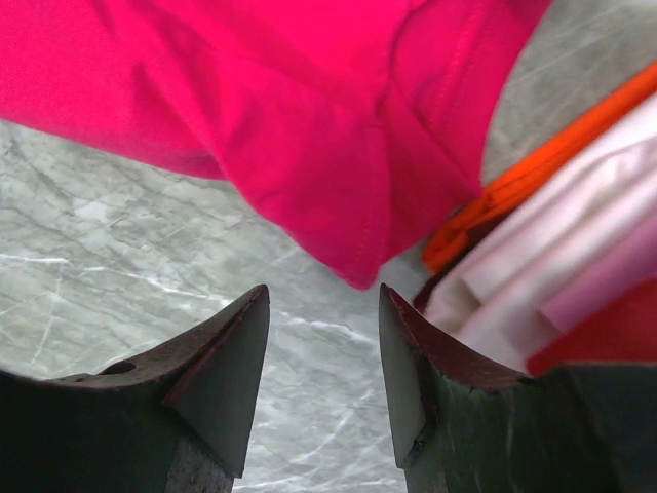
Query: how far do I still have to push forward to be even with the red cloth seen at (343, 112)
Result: 1.2 inches
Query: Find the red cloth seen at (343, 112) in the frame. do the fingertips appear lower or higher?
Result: lower
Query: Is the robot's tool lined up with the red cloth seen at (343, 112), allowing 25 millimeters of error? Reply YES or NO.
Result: NO
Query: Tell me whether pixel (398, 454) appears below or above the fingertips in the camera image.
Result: below
